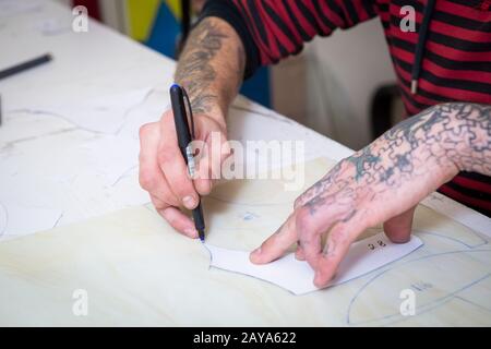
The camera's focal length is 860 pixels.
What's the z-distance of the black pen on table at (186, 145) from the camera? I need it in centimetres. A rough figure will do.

74 centimetres.

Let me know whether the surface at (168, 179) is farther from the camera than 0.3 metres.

Yes.

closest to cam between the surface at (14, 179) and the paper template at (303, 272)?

The paper template at (303, 272).

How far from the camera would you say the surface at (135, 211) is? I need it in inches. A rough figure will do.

30 inches.

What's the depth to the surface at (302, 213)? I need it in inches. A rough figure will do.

27 inches.

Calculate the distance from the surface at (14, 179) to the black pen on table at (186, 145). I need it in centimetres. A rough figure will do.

19 centimetres.

